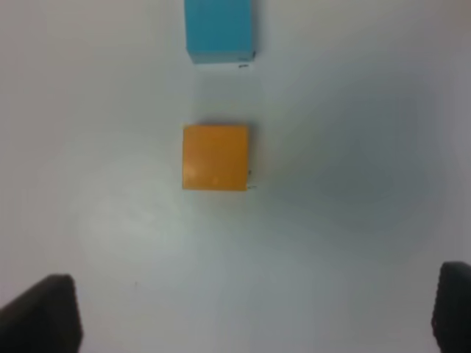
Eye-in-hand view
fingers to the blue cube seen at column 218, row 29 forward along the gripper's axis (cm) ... 19.5
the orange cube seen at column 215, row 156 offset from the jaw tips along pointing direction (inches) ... 6.6
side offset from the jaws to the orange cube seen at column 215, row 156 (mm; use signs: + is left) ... +11
